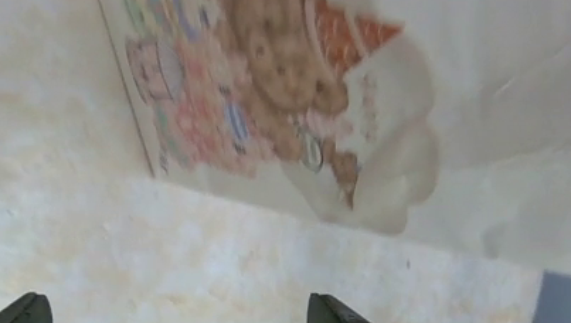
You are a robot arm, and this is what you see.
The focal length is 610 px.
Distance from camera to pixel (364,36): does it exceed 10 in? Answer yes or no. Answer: No
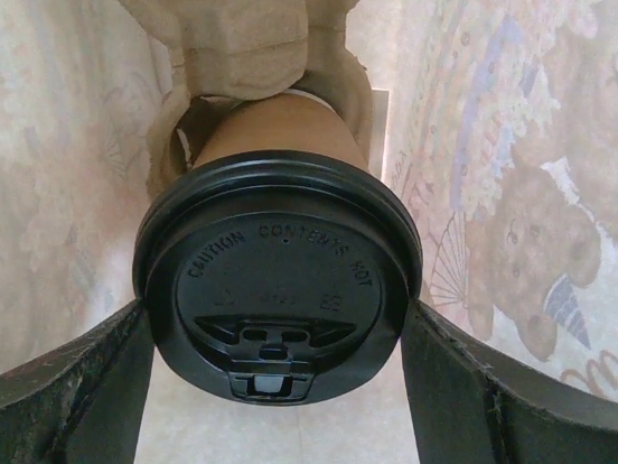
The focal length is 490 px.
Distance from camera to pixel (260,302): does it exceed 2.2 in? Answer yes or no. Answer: Yes
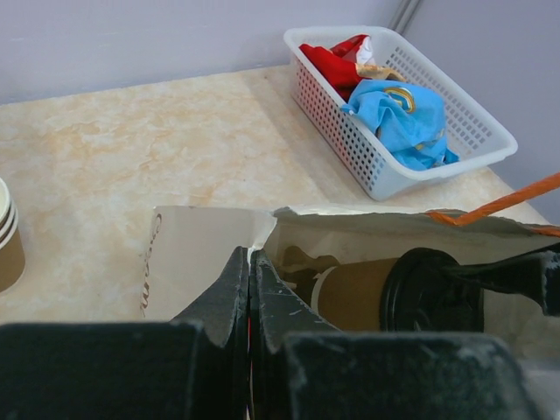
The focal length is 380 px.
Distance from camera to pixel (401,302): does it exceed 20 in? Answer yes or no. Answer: No
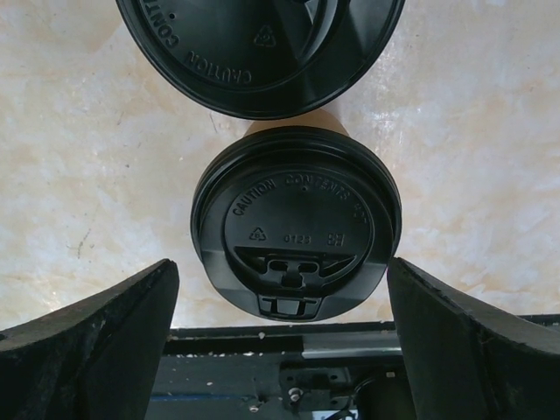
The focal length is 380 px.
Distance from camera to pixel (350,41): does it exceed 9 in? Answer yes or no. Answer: No
